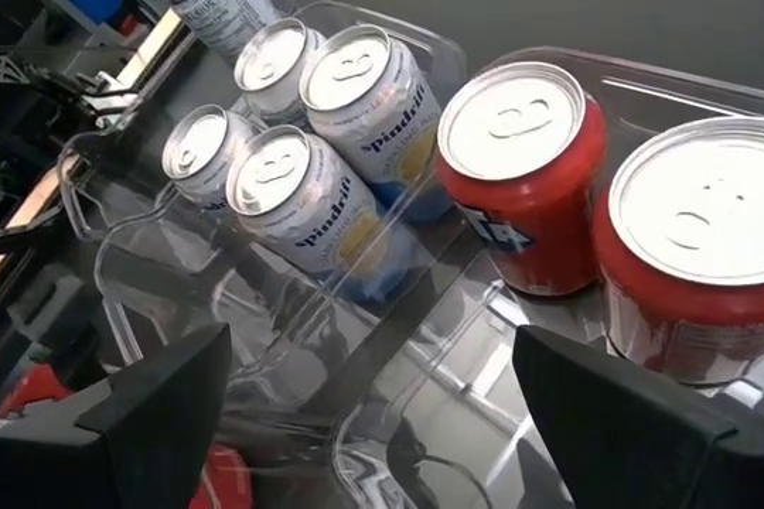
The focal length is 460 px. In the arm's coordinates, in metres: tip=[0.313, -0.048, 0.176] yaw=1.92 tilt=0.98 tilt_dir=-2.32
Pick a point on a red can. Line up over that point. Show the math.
Red can: pixel (688, 214)
Going straight down, the gripper lands at: (539, 420)
Offset right in the picture ≈ 0.075 m
Offset up in the picture ≈ 0.039 m
Picture right, in the arm's axes = (cos(yaw), sin(yaw)) = (cos(1.92), sin(1.92)) = (-0.342, 0.940)
Picture up, in the arm's axes = (-sin(yaw), cos(yaw)) = (-0.940, -0.342)
Move = offset right * picture right + offset up * picture up = 0.075 * (-0.342, 0.940) + 0.039 * (-0.940, -0.342) = (-0.062, 0.057) m
Goal = tip + move = (0.313, -0.048) + (-0.062, 0.057) = (0.251, 0.009) m
Distance to move = sqrt((-0.062)^2 + 0.057^2) = 0.084 m
Lined up before the move (within 0.02 m)? 0.084 >= 0.02, so no
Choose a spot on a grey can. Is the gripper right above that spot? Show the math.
Grey can: pixel (286, 43)
Going straight down, the gripper lands at: (539, 420)
Offset right in the picture ≈ -0.080 m
Offset up in the picture ≈ 0.214 m
Picture right, in the arm's axes = (cos(yaw), sin(yaw)) = (cos(1.92), sin(1.92)) = (-0.342, 0.940)
Picture up, in the arm's axes = (-sin(yaw), cos(yaw)) = (-0.940, -0.342)
Move = offset right * picture right + offset up * picture up = -0.080 * (-0.342, 0.940) + 0.214 * (-0.940, -0.342) = (-0.174, -0.148) m
Goal = tip + move = (0.313, -0.048) + (-0.174, -0.148) = (0.139, -0.196) m
Distance to move = sqrt((-0.174)^2 + (-0.148)^2) = 0.228 m
Lined up (within 0.02 m)? 0.228 >= 0.02, so no
